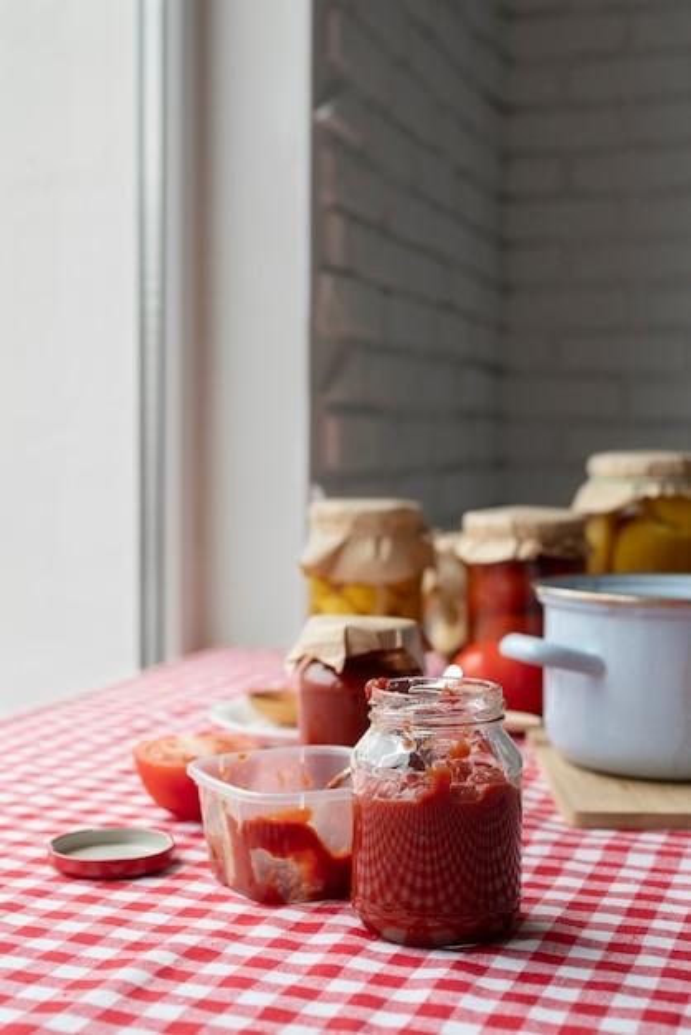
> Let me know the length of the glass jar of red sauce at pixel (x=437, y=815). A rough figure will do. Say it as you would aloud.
thirteen centimetres
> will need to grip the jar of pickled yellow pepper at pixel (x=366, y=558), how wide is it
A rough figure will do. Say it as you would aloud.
ten centimetres
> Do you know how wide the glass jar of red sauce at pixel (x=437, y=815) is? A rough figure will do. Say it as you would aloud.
eight centimetres
